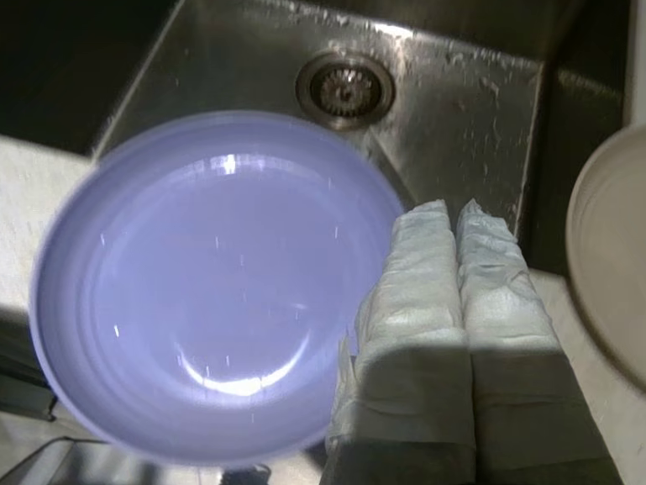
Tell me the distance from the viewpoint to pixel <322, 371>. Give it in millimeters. Around 297 millimetres
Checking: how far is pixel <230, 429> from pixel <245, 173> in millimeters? Around 149 millimetres
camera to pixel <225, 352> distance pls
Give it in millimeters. Around 306 millimetres
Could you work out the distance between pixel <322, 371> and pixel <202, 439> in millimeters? Around 68 millimetres
